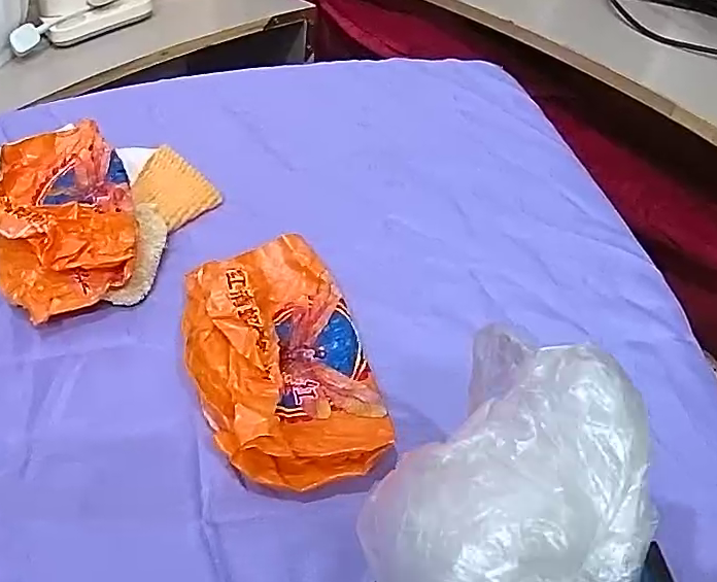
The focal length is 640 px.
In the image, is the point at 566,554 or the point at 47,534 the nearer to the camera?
the point at 566,554

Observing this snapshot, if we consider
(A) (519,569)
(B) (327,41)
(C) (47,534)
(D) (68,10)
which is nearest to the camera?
(A) (519,569)

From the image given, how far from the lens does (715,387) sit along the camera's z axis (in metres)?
0.308

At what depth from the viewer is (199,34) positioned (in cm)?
69.3

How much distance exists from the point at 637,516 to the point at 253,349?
0.695 ft

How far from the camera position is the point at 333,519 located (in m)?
0.249

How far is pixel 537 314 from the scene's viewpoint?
34.0cm

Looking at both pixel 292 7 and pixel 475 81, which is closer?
pixel 475 81

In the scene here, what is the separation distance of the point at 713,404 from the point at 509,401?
251 millimetres

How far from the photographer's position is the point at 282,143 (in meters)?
0.451

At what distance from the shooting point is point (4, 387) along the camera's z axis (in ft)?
0.966

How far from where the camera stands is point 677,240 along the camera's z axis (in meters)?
0.563

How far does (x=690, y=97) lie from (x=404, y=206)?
30.0 centimetres

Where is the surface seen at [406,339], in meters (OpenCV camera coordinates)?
(0.024, 0.025, 0.322)

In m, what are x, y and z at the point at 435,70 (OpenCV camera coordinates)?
(0.061, -0.202, 0.555)

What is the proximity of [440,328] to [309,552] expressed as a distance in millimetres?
139

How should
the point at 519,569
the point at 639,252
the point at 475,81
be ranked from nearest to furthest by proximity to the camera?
the point at 519,569
the point at 639,252
the point at 475,81

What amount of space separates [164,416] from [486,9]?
0.522 m

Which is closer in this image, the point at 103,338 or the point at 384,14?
the point at 103,338

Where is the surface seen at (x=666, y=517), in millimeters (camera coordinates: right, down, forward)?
(138, 102, 250)

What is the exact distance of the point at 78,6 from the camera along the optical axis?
2.286 ft

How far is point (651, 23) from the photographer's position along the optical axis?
639 millimetres

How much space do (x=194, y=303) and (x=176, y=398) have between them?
1.83 inches
